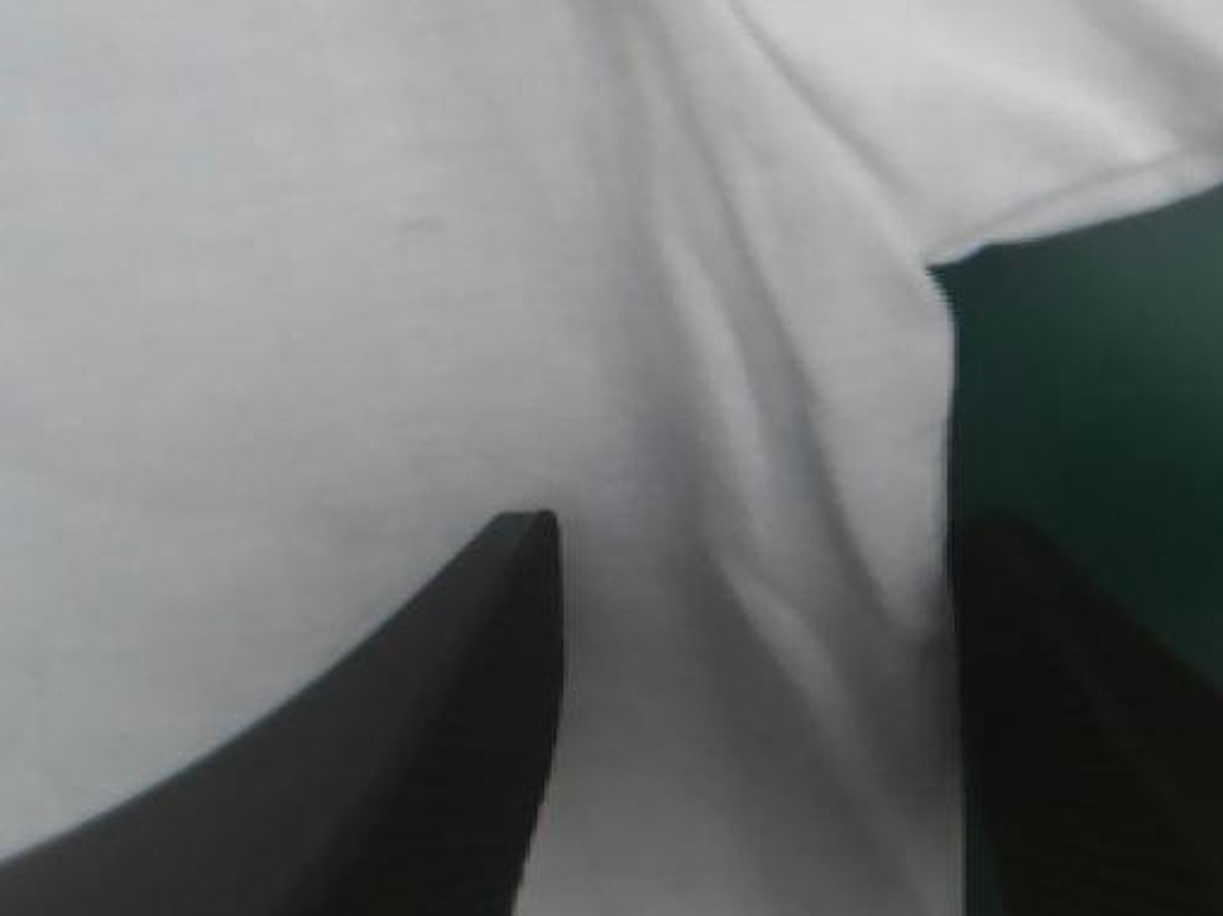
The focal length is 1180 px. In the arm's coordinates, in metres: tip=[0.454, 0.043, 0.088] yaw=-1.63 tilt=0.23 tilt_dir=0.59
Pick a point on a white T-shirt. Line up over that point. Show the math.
White T-shirt: at (483, 142)
Spot straight below the gripper: (769, 583)
Error right in the picture ≈ -0.031 m
Error up in the picture ≈ 0.046 m
Picture right, in the arm's axes = (cos(yaw), sin(yaw)) = (cos(-1.63), sin(-1.63)) = (-0.059, -0.998)
Picture up, in the arm's axes = (-sin(yaw), cos(yaw)) = (0.998, -0.059)
Move = error right × picture right + error up × picture up = -0.031 × (-0.059, -0.998) + 0.046 × (0.998, -0.059) = (0.048, 0.028) m
Target = tip + move = (0.454, 0.043) + (0.048, 0.028) = (0.502, 0.071) m
Length of the move = √(0.048² + 0.028²) = 0.056 m
Already lined up (within 0.02 m)? 0.056 ≥ 0.02, so no
